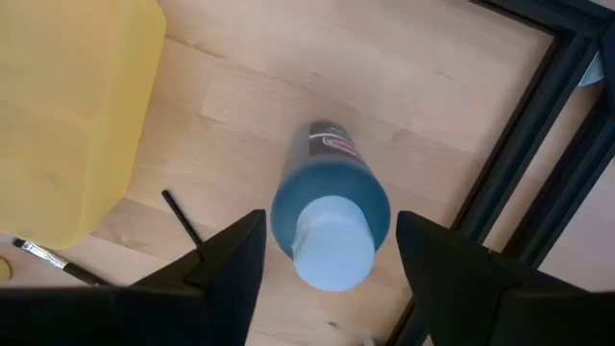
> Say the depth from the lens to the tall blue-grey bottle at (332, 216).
Around 9.9 centimeters
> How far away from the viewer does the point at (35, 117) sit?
Around 25.4 centimeters
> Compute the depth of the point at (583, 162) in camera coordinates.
Around 23.7 centimeters
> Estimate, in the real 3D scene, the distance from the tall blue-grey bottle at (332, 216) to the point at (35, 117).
Around 28.4 centimeters
